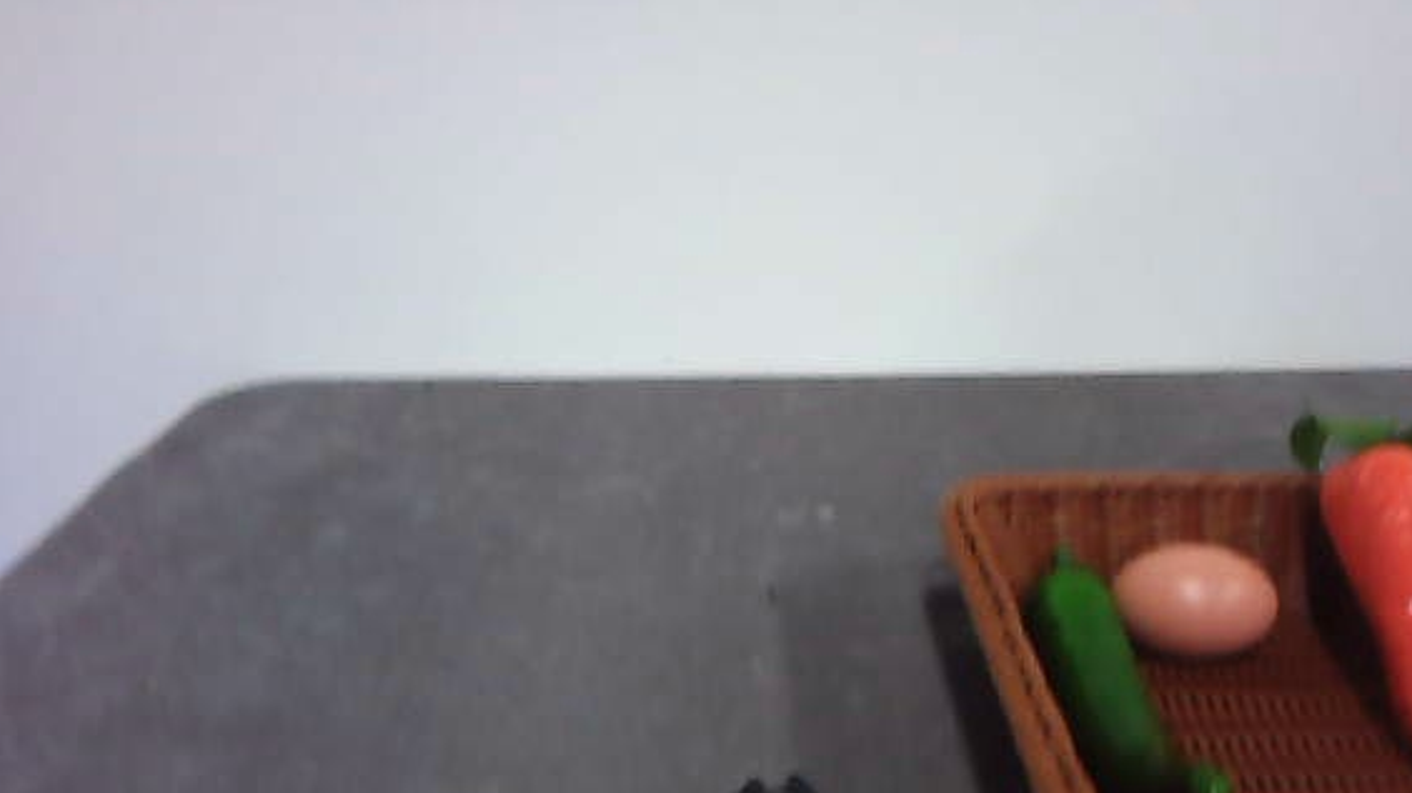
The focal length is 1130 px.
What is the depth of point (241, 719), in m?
0.421
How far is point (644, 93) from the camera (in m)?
0.673
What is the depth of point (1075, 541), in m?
0.467
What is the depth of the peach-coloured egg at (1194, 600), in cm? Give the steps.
Real size ≈ 4.3 cm
Edges: (1194, 544), (1194, 656)
Size in the image = 656 - 544 = 112 px
Depth = focal length · real size / size in the image = 1130 · 4.3 / 112 = 43.4 cm
